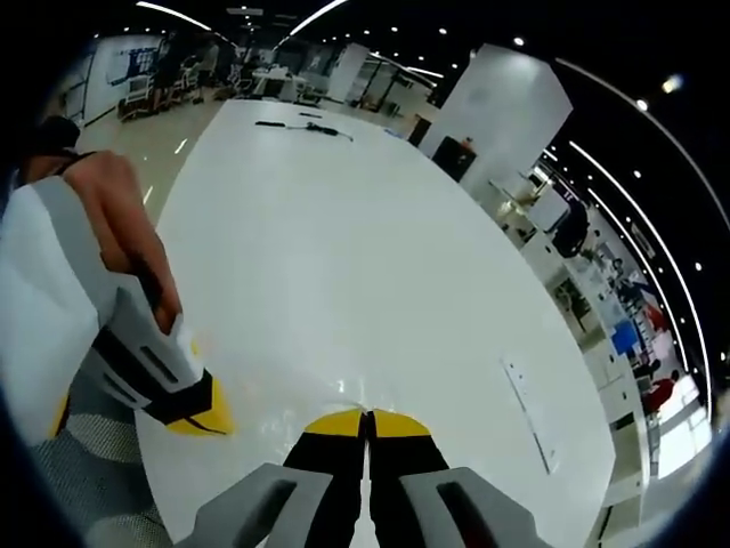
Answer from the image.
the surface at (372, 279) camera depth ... 16.0 inches
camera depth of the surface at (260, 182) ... 17.8 inches
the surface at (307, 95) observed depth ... 112.7 inches
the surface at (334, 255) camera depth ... 16.0 inches
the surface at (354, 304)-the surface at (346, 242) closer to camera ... the surface at (354, 304)
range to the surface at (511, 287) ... 25.3 inches
